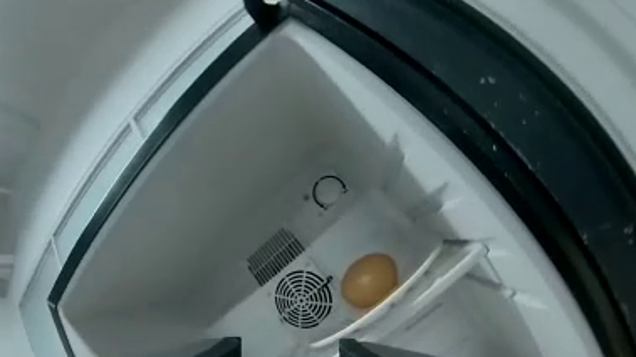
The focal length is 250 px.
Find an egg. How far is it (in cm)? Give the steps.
Position in the image: (370, 280)
Edge pixels: (342, 297), (395, 264)
Size in the image = sqrt((395 - 342)^2 + (297 - 264)^2) = 62 px
Actual size ≈ 5.3 cm
Depth = focal length * actual size / size in the image = 250 * 5.3 / 62 = 21.4 cm
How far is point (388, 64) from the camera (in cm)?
9.8
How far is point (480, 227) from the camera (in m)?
0.12
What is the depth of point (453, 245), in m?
0.17
